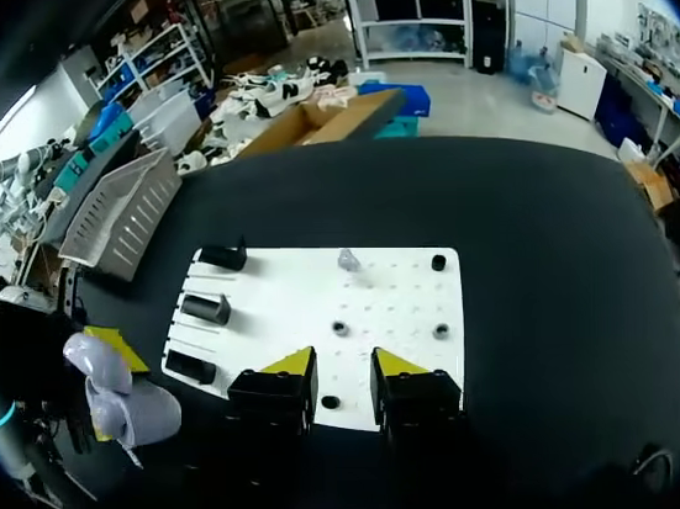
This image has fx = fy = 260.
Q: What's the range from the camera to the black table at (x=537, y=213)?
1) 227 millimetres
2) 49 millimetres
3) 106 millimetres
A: 1
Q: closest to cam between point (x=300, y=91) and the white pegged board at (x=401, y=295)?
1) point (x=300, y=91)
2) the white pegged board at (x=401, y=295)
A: 2
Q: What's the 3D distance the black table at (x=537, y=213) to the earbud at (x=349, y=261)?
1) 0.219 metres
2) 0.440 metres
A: 1
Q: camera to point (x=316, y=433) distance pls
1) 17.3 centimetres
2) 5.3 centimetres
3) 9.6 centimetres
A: 1
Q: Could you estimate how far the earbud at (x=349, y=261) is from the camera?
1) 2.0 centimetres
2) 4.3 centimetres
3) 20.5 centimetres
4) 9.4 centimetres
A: 3
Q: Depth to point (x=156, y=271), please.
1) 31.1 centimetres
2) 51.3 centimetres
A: 1
